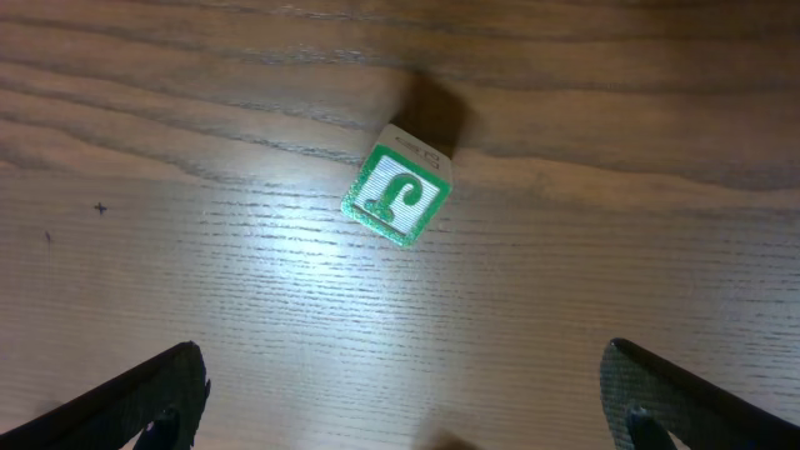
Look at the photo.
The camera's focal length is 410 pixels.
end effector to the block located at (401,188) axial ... 5.9 centimetres
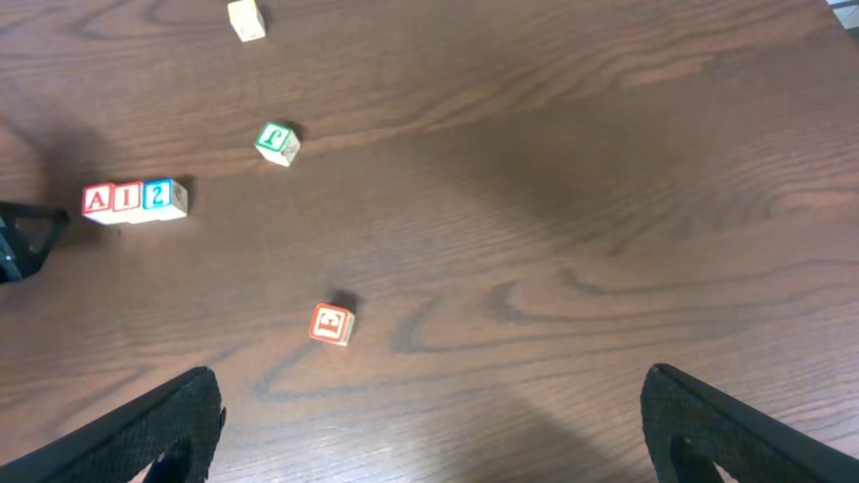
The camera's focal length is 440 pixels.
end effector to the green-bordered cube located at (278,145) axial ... 36.6 centimetres
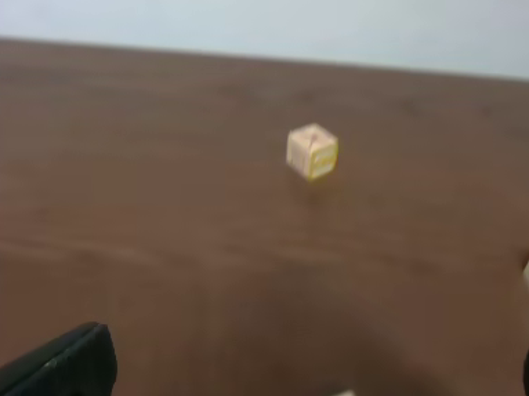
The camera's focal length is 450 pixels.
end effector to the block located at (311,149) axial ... 26.2 centimetres
